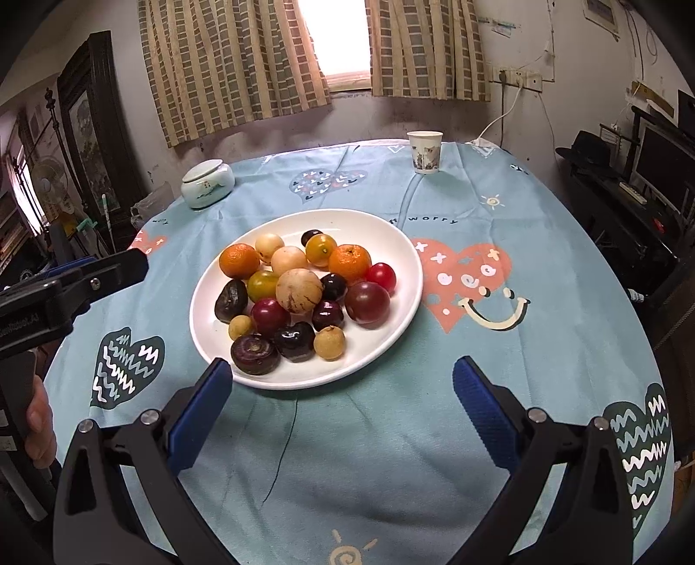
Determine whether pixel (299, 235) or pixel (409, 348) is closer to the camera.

Pixel (409, 348).

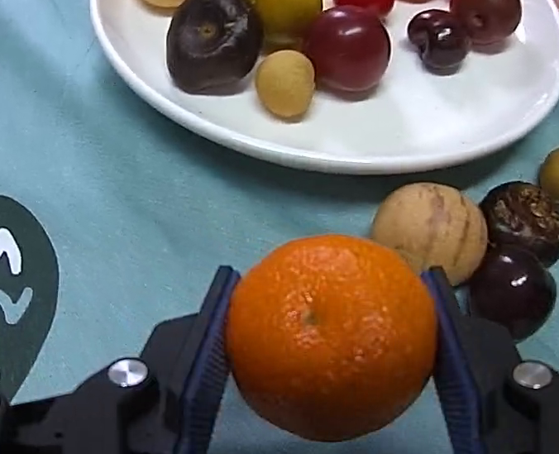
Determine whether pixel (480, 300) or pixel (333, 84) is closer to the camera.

Pixel (480, 300).

